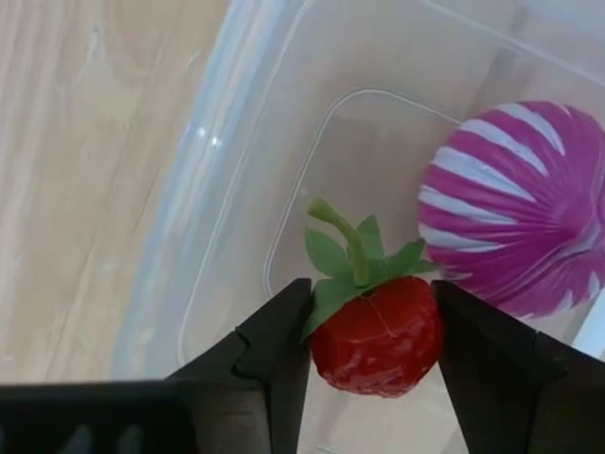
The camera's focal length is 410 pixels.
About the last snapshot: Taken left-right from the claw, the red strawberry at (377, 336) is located 2 millimeters left.
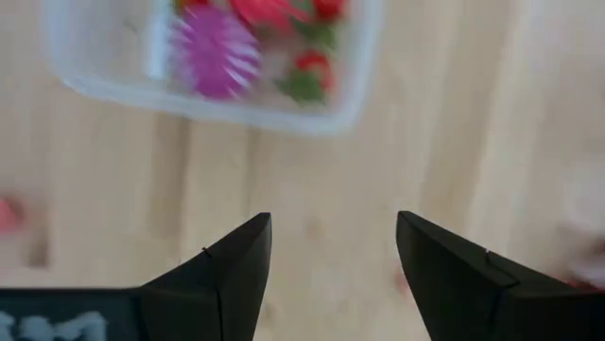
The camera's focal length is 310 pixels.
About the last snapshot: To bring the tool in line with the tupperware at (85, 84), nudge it left.
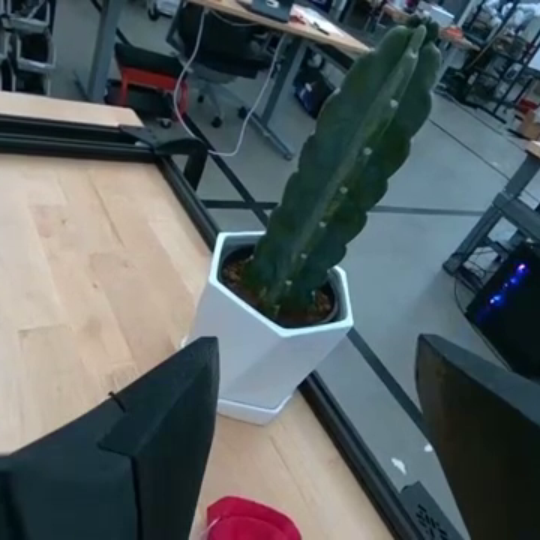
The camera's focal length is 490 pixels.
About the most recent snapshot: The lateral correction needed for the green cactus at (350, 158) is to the right.
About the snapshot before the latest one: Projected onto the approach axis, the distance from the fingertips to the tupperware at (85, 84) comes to 117 millimeters.
